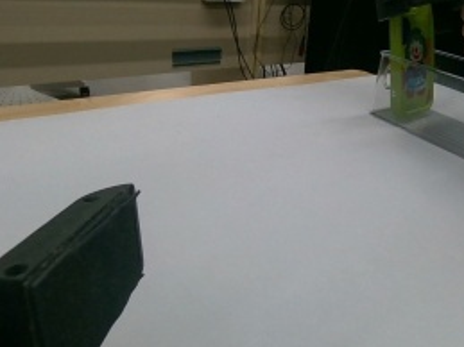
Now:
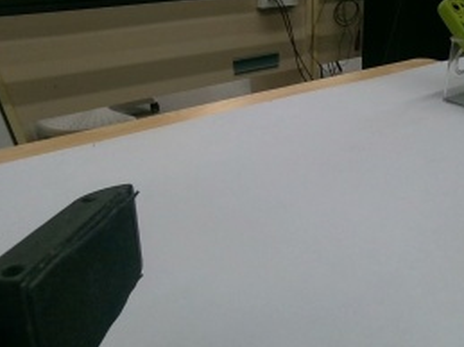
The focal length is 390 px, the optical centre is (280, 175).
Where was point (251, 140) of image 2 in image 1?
[167, 136]
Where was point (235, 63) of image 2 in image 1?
[175, 54]
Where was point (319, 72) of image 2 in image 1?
[262, 73]
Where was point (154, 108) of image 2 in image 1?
[84, 92]
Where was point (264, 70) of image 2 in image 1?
[205, 65]
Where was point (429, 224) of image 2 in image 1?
[338, 239]
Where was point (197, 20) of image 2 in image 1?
[137, 4]
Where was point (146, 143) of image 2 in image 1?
[44, 130]
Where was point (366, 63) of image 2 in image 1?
[308, 68]
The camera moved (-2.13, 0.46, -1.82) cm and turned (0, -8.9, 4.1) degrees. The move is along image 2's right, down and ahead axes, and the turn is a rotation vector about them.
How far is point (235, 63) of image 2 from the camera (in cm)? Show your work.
Match in image 1: (175, 54)
Lens distortion: small
Without the rotation = (175, 54) rotated by (0, 8.9, -4.1) degrees = (230, 63)
Shift in x = 230 - 235 = -5 px, too small to triangulate
Depth: about 157.1 cm
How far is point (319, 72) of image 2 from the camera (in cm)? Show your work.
Match in image 1: (262, 73)
Lens distortion: small
Without the rotation = (262, 73) rotated by (0, 8.9, -4.1) degrees = (315, 72)
Shift in x = 315 - 319 = -4 px, too small to triangulate
Depth: about 179.8 cm
